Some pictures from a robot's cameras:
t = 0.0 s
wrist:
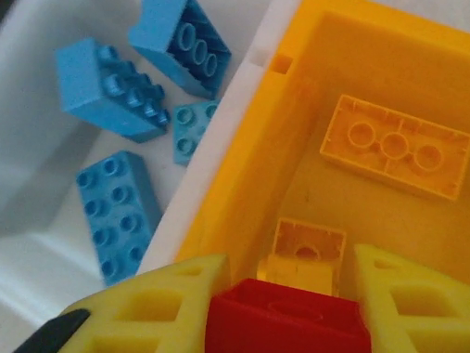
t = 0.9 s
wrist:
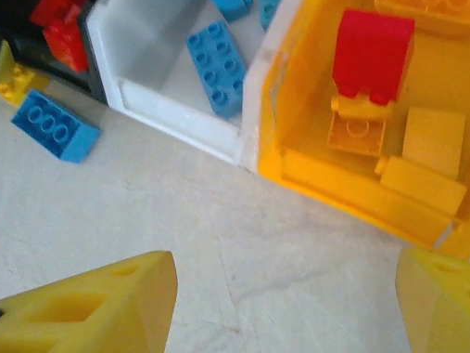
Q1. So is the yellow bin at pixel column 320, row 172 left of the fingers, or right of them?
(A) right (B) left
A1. (A) right

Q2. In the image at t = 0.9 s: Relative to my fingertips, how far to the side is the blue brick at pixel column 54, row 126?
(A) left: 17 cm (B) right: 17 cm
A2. (A) left: 17 cm

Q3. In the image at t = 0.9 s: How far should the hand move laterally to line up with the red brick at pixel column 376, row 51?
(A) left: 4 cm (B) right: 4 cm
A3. (B) right: 4 cm

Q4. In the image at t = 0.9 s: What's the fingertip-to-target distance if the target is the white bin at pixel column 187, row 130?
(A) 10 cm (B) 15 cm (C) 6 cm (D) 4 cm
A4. (B) 15 cm

